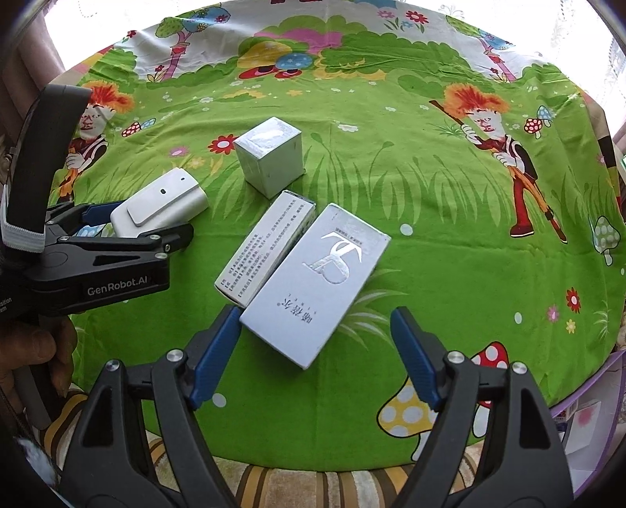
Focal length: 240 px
camera range to point (308,137)	9in
est. distance point (215,402) to point (250,72)	16in
deeper object, point (425,366) vs point (497,194)	Point (497,194)
further back: point (443,88) or point (215,402)	Point (443,88)
